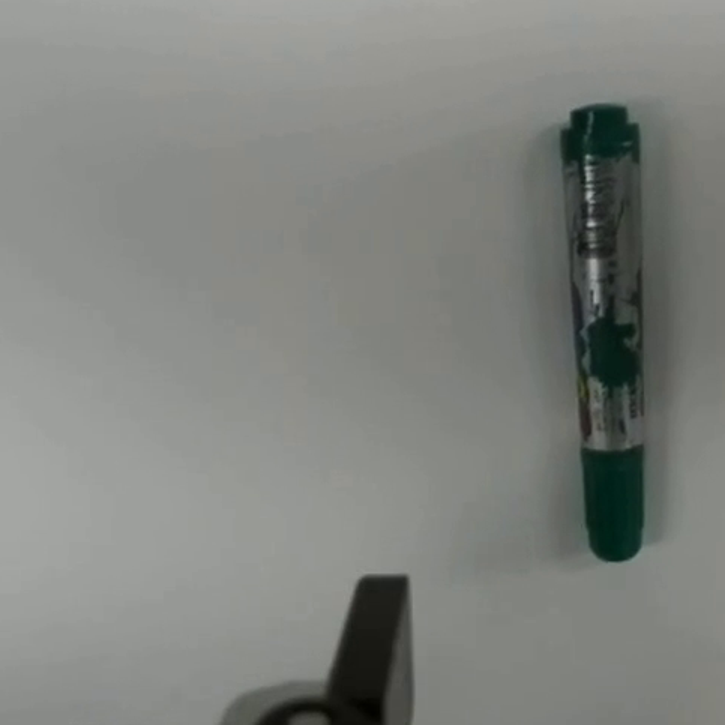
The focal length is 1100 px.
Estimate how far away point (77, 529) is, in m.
0.318
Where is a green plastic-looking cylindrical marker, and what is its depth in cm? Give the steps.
Location: (602, 134)
Opposite edges: (600, 105), (608, 560)
Size in pixels = √((608 − 600)² + (560 − 105)²) = 455 px
Actual size ≈ 11.9 cm
Depth = focal length × actual size ÷ size in pixels = 1100 × 11.9 ÷ 455 = 28.8 cm
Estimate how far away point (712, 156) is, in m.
0.284
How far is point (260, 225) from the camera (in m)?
0.290
